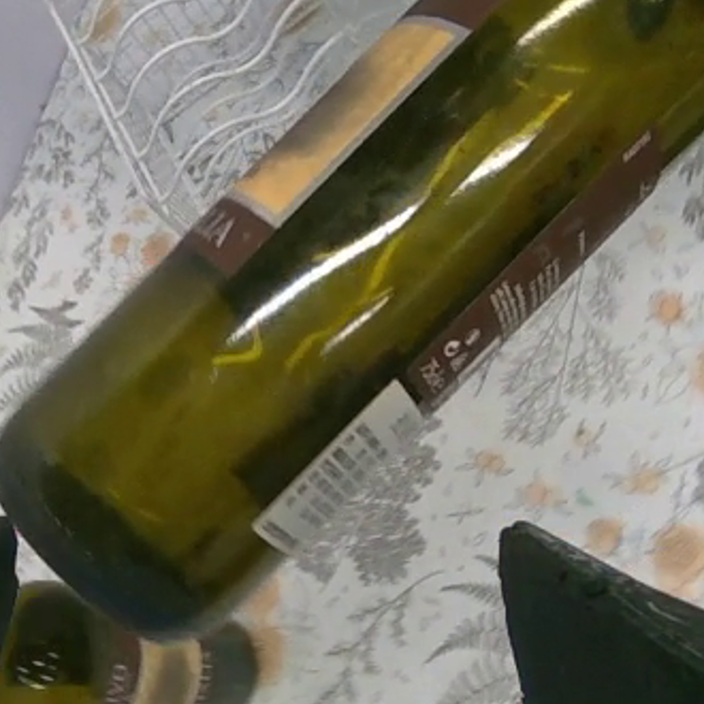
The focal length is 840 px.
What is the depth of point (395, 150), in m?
0.17
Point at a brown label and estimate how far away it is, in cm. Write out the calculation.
Pixel: (617, 190)
Endpoints: (414, 397), (659, 148)
Span in pixels = √((659 - 414)² + (397 - 148)²) = 349 px
Physical span ≈ 7.9 cm
Distance = focal length × physical span / span in pixels = 840 × 7.9 / 349 = 19.0 cm
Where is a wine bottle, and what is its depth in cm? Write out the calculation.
Pixel: (504, 126)
Endpoints: (266, 154), (479, 361)
Span in pixels = √((479 - 266)² + (361 - 154)²) = 297 px
Physical span ≈ 6.7 cm
Distance = focal length × physical span / span in pixels = 840 × 6.7 / 297 = 18.9 cm
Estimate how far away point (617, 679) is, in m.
0.10
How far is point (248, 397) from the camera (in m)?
0.17
